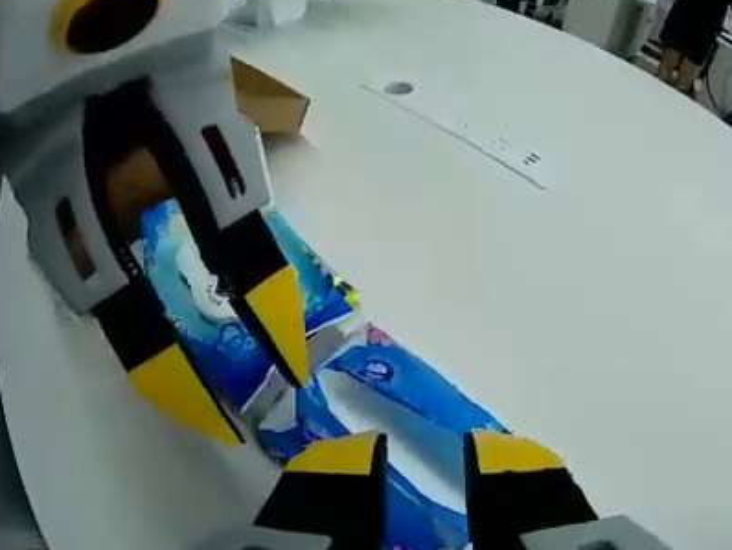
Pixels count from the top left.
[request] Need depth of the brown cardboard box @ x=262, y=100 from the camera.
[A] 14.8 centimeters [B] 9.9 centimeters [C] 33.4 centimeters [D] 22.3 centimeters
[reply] C
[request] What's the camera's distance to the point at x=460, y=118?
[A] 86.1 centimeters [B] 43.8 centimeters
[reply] B
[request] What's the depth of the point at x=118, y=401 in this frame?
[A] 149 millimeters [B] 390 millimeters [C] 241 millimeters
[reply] C
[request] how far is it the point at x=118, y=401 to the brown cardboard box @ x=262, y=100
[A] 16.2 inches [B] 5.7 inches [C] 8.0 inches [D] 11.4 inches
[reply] D
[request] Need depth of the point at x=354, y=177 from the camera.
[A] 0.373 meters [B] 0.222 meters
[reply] A
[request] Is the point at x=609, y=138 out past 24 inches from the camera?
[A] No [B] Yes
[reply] A
